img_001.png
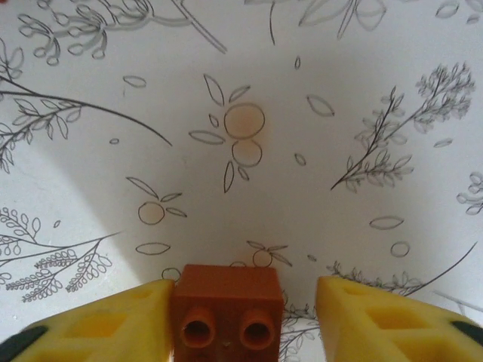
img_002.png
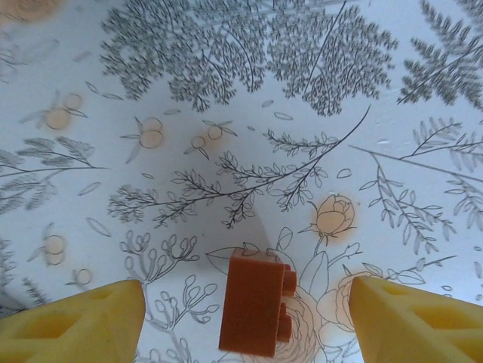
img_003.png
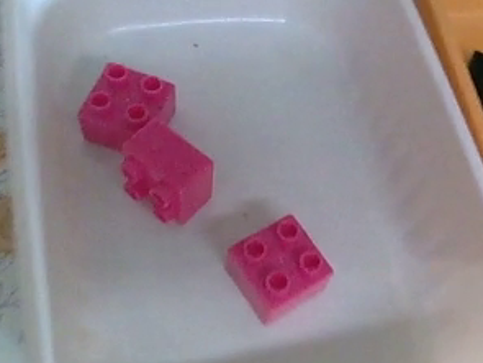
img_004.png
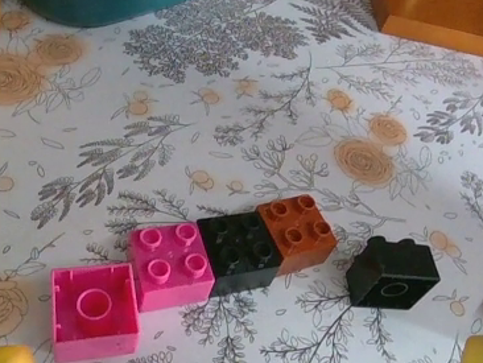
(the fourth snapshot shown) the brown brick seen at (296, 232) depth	9.7 in.
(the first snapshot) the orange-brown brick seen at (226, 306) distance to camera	3.2 in.
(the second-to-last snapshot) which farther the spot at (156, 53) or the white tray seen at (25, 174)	The spot at (156, 53).
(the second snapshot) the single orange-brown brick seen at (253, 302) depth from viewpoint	3.9 in.
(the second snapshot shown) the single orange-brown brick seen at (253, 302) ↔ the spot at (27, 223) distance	4.4 in.
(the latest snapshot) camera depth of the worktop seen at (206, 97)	12.8 in.
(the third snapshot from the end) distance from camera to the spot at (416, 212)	5.2 in.
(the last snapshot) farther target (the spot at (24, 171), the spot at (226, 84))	The spot at (226, 84).
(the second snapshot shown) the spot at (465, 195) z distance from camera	5.3 in.
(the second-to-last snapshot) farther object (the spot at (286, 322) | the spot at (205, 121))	The spot at (205, 121).
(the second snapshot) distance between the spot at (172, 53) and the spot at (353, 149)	3.9 in.
